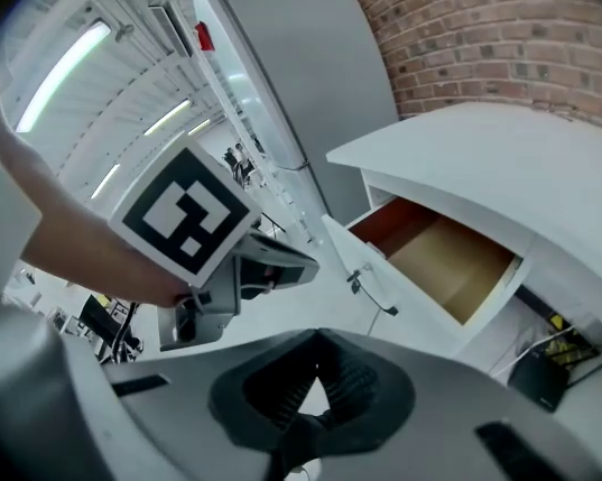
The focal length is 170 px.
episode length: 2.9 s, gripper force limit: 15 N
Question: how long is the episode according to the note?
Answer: the episode is 2.9 s long.

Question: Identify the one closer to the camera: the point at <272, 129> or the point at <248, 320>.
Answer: The point at <272, 129>, I think.

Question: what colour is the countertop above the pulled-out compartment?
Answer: white

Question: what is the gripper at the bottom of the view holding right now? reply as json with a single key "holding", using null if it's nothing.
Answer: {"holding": null}

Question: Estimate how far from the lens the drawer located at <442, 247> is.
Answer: Estimated at 307 mm.

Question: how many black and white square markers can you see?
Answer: just one

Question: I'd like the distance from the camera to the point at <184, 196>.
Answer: The point at <184, 196> sits about 76 mm away.

